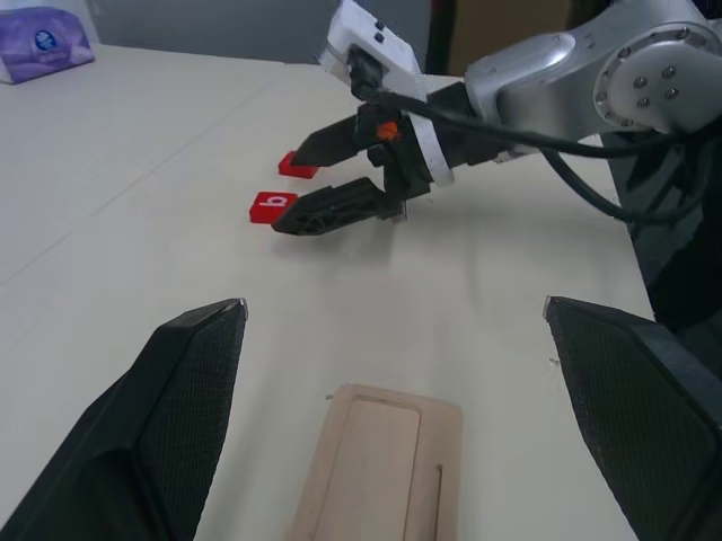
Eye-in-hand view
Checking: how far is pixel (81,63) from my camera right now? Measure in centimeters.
Somewhere near 69.8 centimeters.
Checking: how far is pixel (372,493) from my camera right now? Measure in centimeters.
Somewhere near 19.1 centimeters.
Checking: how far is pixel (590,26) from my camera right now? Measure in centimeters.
Somewhere near 23.8 centimeters.
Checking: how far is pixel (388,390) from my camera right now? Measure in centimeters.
Somewhere near 23.2 centimeters.
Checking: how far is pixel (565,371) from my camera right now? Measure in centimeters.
Somewhere near 9.4 centimeters.
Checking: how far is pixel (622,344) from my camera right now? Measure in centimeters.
Somewhere near 7.4 centimeters.
